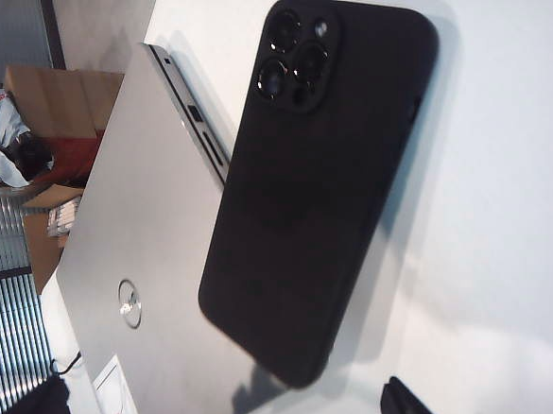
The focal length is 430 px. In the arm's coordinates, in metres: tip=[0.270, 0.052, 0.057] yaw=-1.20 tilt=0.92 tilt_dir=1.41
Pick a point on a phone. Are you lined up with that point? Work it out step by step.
Phone: pixel (342, 68)
Where the gripper would land, going straight down: (455, 302)
Error right in the picture: about -0.044 m
Error up in the picture: about 0.089 m
Picture right, in the arm's axes = (cos(yaw), sin(yaw)) = (cos(-1.20), sin(-1.20)) = (0.362, -0.932)
Picture up, in the arm's axes = (-sin(yaw), cos(yaw)) = (0.932, 0.362)
Move = error right * picture right + error up * picture up = -0.044 * (0.362, -0.932) + 0.089 * (0.932, 0.362) = (0.067, 0.073) m
Target = tip + move = (0.270, 0.052) + (0.067, 0.073) = (0.337, 0.125) m
Length of the move = sqrt(0.067^2 + 0.073^2) = 0.099 m
Lined up (within 0.02 m)? 0.099 >= 0.02, so no
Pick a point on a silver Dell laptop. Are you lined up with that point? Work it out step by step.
Silver Dell laptop: pixel (130, 268)
Where the gripper would land, going straight down: (455, 302)
Error right in the picture: about -0.243 m
Error up in the picture: about -0.031 m (measured parallel to the ground, though from here the point appears above the landing spot)
Picture right, in the arm's axes = (cos(yaw), sin(yaw)) = (cos(-1.20), sin(-1.20)) = (0.362, -0.932)
Picture up, in the arm's axes = (-sin(yaw), cos(yaw)) = (0.932, 0.362)
Move = error right * picture right + error up * picture up = -0.243 * (0.362, -0.932) + (-0.031) * (0.932, 0.362) = (-0.117, 0.215) m
Target = tip + move = (0.270, 0.052) + (-0.117, 0.215) = (0.153, 0.267) m
Length of the move = sqrt((-0.117)^2 + 0.215^2) = 0.245 m
Lined up (within 0.02 m)? 0.245 >= 0.02, so no
